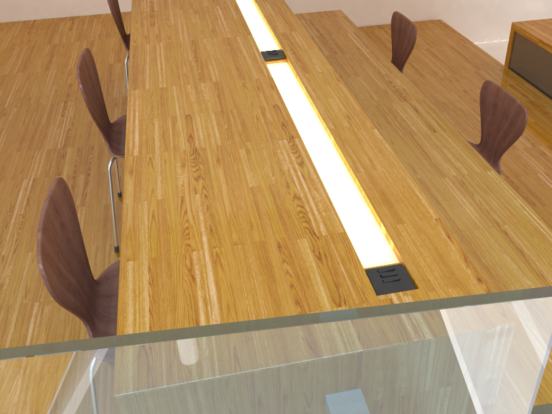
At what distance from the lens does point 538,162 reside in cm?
340

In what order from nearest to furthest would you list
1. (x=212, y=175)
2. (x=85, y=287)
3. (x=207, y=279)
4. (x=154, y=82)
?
(x=207, y=279) < (x=85, y=287) < (x=212, y=175) < (x=154, y=82)

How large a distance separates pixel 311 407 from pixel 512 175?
2634mm

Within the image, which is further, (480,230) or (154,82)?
(154,82)

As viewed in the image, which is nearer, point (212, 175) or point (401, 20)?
point (212, 175)

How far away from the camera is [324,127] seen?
1.90 metres

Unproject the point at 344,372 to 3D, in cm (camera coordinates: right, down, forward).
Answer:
(12, 28, 101)

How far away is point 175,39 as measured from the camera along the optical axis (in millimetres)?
2615

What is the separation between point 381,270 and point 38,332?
4.25ft

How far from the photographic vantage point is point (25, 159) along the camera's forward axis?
3047 mm

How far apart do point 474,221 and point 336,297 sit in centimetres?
91

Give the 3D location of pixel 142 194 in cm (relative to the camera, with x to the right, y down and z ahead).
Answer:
(-35, -3, 159)

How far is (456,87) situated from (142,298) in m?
3.63

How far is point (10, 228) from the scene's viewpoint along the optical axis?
2.55m

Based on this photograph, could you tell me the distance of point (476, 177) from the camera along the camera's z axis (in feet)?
7.12

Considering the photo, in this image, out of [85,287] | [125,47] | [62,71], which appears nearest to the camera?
[85,287]

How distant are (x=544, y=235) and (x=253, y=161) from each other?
3.11 ft

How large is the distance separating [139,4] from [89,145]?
0.76 meters

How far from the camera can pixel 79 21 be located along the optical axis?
4960 millimetres

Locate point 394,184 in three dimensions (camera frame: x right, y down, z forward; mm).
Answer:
(311, -59, 1571)

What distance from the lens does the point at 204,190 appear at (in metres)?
1.59

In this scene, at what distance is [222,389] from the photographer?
1.00 meters

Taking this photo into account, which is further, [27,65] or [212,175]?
[27,65]
